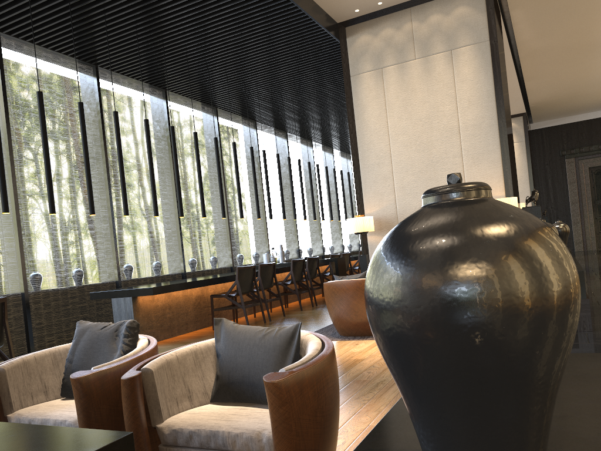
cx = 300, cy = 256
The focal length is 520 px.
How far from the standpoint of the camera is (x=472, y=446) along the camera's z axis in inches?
28.0

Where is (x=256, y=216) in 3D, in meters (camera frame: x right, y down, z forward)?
(-1.00, -0.89, 11.71)

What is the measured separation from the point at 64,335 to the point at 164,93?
14.6 feet

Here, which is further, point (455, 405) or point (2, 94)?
point (2, 94)

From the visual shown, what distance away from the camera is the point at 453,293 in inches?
25.9

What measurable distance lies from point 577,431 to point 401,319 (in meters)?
0.55

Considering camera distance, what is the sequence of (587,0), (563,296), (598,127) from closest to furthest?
(563,296), (587,0), (598,127)

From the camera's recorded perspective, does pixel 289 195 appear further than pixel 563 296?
Yes

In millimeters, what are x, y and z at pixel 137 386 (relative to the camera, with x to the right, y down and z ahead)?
(-582, 464, 1851)

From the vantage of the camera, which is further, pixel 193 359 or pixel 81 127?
pixel 81 127

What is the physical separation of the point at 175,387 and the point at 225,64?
22.9ft

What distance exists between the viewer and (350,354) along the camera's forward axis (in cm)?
447

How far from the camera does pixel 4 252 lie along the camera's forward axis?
241 inches

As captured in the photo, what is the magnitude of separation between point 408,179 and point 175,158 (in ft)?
10.7

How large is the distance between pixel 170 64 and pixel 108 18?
1.71 meters

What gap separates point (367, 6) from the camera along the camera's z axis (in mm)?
7126

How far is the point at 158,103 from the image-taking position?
898 cm

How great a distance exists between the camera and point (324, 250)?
14.5 meters

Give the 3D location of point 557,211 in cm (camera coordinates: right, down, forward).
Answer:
(846, -147, 1711)

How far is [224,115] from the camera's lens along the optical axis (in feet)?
35.7

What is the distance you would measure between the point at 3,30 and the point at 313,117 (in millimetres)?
6780

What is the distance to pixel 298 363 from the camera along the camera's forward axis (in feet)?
5.59

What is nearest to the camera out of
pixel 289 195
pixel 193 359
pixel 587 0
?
pixel 193 359
